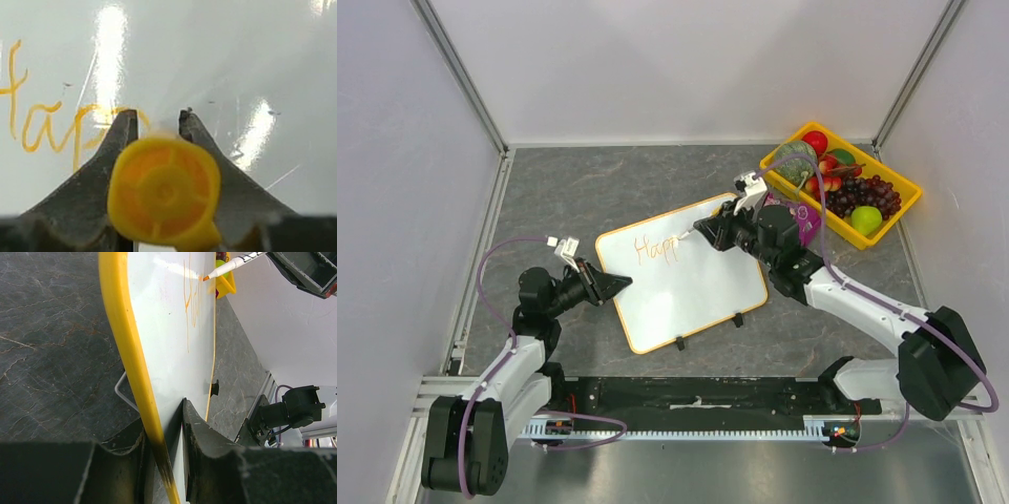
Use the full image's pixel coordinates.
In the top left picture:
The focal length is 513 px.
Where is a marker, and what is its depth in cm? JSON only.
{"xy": [165, 196], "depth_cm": 7.5}
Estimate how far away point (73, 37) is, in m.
0.230
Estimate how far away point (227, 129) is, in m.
0.206
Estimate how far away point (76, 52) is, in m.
0.231
